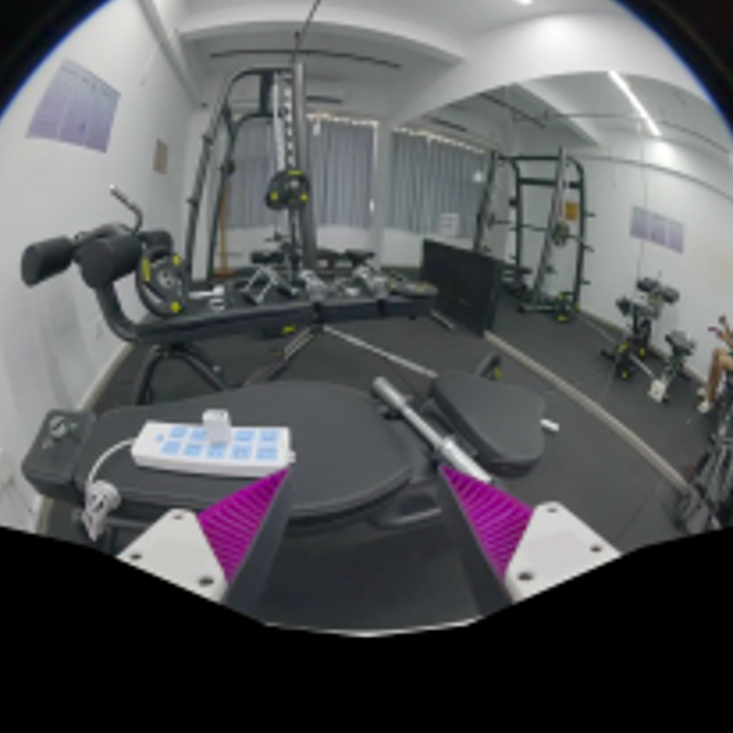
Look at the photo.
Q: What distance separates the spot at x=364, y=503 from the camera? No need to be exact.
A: 0.4 m
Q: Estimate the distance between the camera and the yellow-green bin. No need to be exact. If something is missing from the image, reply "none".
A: none
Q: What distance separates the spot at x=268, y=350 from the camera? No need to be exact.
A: 2.1 m
